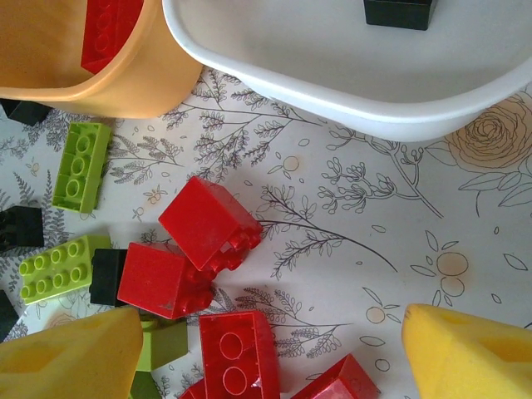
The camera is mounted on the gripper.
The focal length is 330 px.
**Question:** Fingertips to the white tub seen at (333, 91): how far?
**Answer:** 7.8 centimetres

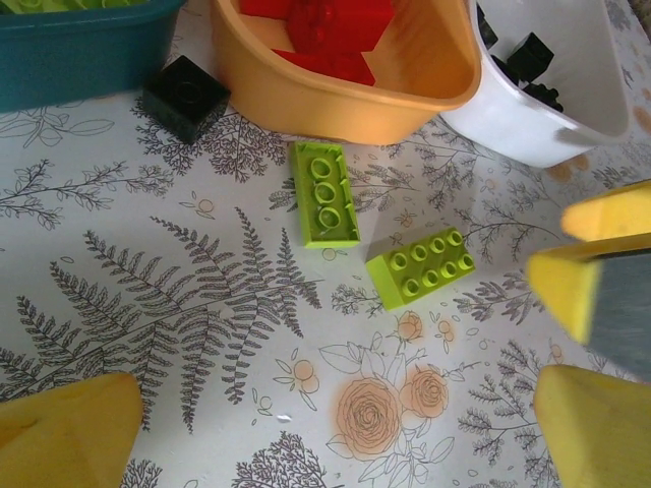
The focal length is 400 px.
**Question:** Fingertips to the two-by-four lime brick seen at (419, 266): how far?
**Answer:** 14.8 centimetres

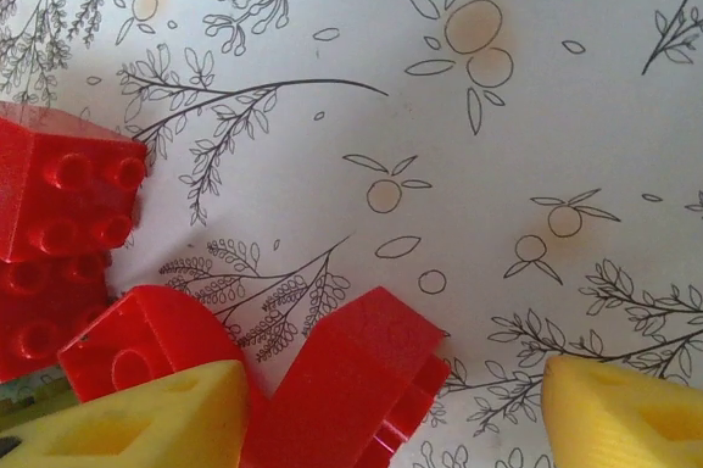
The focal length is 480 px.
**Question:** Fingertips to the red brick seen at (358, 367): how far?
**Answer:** 1.5 centimetres

